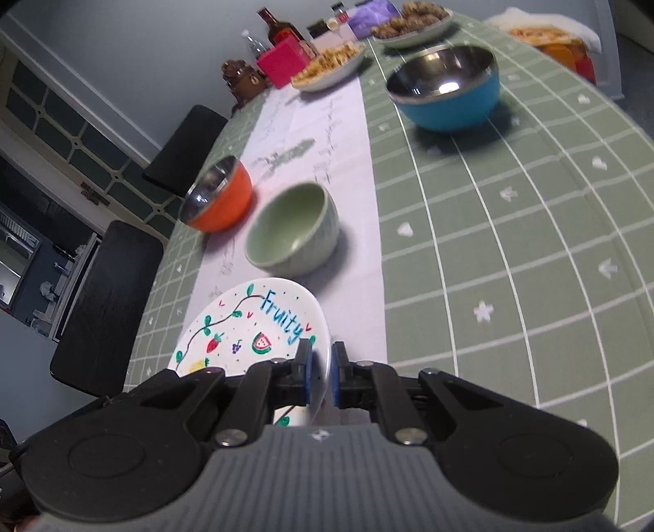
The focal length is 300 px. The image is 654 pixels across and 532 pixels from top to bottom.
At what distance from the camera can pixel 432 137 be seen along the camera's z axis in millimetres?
303

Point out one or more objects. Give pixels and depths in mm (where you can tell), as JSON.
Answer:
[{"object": "orange steel-lined bowl", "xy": [218, 196], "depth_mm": 384}, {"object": "pale green ceramic bowl", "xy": [292, 228], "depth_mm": 321}, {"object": "blue steel-lined bowl", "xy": [448, 88]}]

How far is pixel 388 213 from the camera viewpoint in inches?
11.16

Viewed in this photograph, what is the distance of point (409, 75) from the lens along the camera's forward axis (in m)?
0.289

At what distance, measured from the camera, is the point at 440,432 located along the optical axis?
0.066 metres

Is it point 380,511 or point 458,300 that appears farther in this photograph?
point 458,300

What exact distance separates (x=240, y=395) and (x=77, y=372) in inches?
24.71

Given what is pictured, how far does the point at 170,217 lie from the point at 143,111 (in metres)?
0.814

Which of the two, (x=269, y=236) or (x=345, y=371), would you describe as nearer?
(x=345, y=371)

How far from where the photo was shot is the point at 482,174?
240 millimetres

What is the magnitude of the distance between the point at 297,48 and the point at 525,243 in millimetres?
852

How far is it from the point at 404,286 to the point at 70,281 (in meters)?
1.995

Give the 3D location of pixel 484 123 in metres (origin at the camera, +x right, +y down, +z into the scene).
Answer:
(0.175, -0.164, 0.267)

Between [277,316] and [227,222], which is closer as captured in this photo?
[277,316]

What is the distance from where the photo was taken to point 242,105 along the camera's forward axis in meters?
0.913

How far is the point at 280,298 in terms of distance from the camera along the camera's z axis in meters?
0.190

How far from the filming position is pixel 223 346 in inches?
7.92

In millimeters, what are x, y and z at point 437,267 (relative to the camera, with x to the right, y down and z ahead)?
(89, -7, 224)
